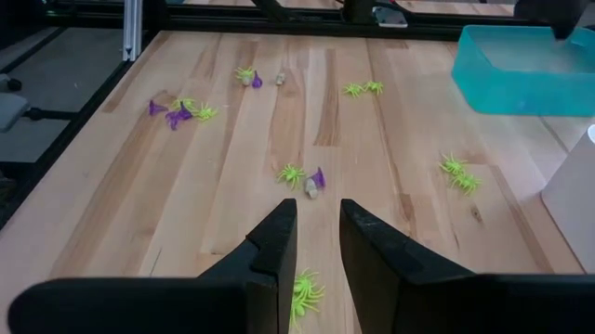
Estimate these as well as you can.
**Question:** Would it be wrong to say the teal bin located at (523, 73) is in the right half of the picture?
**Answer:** No

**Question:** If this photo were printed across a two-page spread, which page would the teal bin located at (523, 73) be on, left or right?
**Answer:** Right

